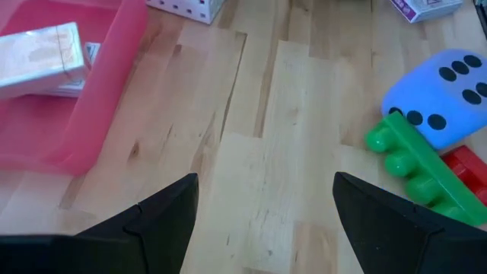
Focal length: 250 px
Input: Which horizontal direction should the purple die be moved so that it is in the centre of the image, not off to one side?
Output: left
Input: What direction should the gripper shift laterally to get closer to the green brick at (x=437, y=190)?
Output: right
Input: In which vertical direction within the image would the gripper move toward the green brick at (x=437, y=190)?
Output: down
